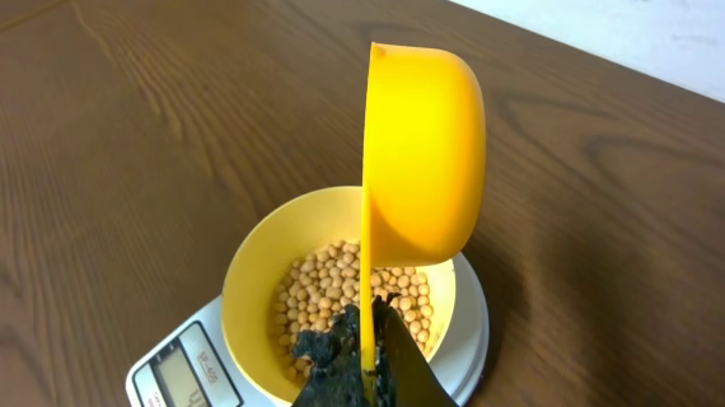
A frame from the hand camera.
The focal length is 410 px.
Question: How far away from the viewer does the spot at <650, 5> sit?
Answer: Depth: 34.0 cm.

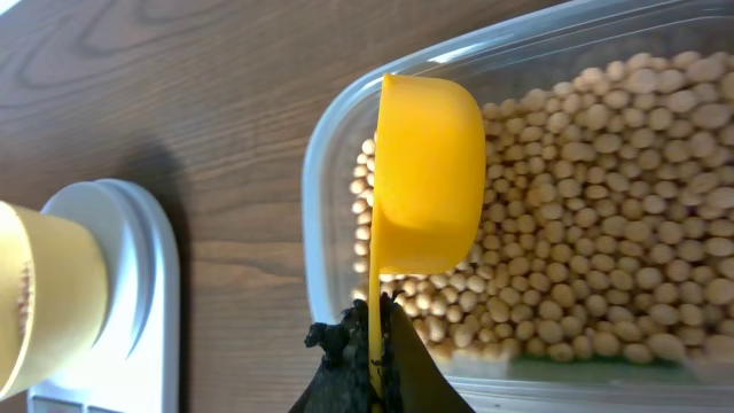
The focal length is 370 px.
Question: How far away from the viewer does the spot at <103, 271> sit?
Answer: Depth: 23.4 cm.

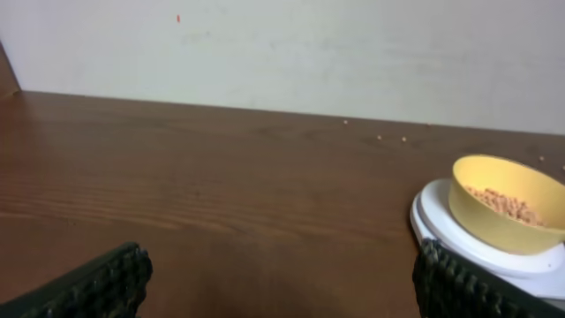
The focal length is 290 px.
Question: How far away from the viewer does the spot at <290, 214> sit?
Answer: Depth: 35.0 cm.

